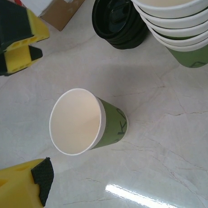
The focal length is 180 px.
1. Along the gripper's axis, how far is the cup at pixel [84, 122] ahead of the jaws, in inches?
around 6.8 inches
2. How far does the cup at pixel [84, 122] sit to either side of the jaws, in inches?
left 2.9 inches
